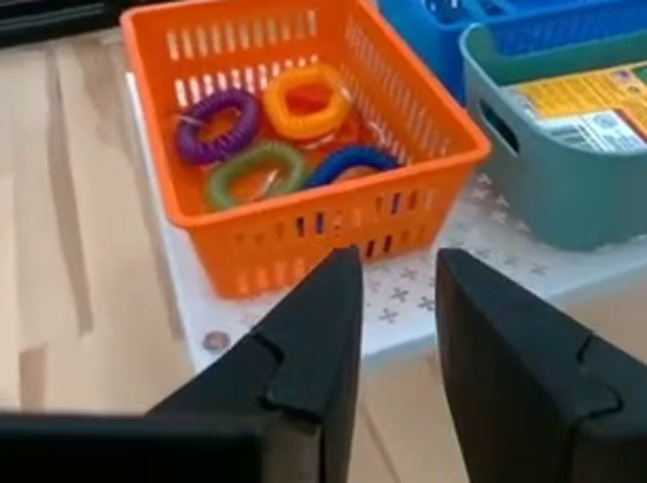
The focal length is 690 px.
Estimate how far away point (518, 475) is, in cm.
7.2
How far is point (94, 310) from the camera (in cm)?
43.0
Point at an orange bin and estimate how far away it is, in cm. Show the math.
Position in the image: (334, 223)
Opposite edges: (148, 167), (453, 99)
Size in the image = √((453 - 148)² + (167 - 99)²) = 312 px
Actual size ≈ 11.5 cm
Distance from the camera = focal length × actual size / size in the image = 690 × 11.5 / 312 = 25.4 cm
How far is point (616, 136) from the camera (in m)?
0.28
